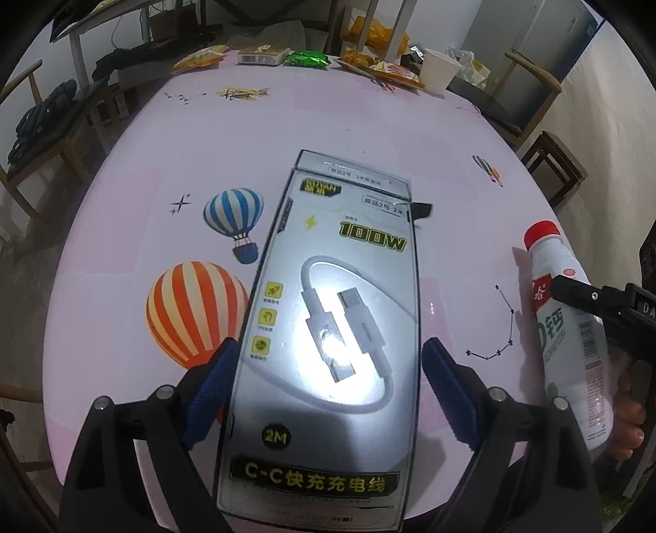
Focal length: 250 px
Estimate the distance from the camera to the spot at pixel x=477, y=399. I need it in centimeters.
6.7 centimeters
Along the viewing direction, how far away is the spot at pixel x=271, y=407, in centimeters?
9.0 centimeters
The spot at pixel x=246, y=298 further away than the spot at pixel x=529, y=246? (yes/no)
no
